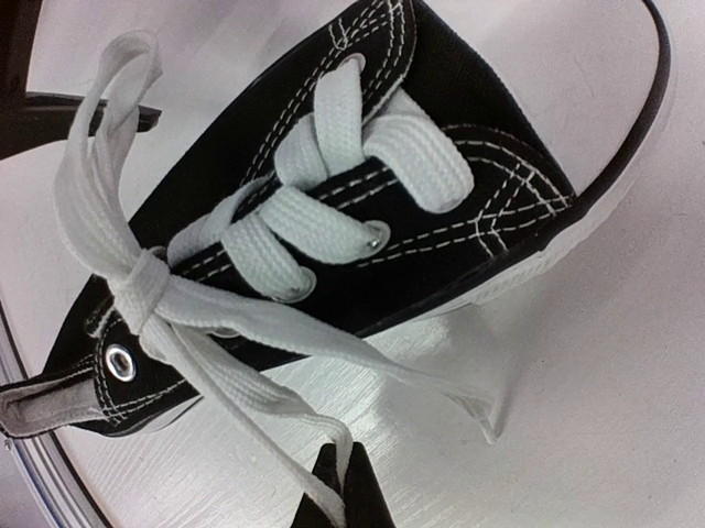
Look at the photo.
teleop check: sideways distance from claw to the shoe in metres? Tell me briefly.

It's 0.011 meters to the right.

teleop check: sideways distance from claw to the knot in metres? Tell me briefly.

It's 0.039 meters to the left.

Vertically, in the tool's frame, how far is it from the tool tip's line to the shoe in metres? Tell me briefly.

It's 0.078 meters up.

